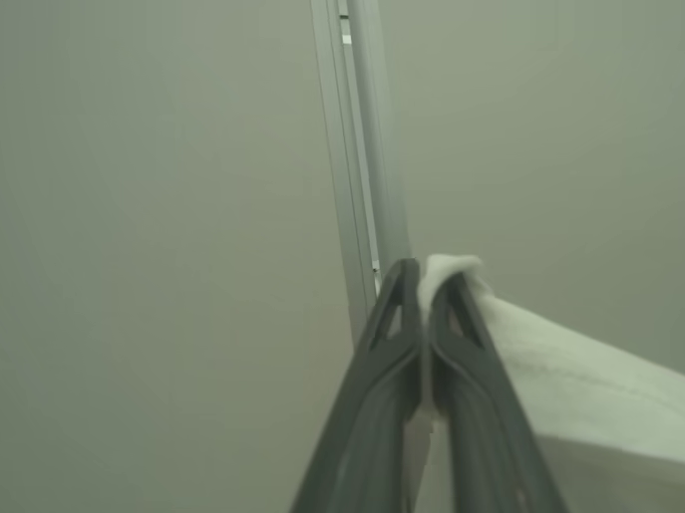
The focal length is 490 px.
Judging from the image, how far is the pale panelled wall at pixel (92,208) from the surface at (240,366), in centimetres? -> 19.3 centimetres
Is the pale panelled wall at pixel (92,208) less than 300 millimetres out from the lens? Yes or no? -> no
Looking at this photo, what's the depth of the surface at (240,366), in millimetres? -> 490 millimetres
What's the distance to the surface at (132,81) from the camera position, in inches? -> 19.3 inches
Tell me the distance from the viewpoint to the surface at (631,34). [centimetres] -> 58.0 centimetres
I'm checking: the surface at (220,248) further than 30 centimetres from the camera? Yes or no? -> yes
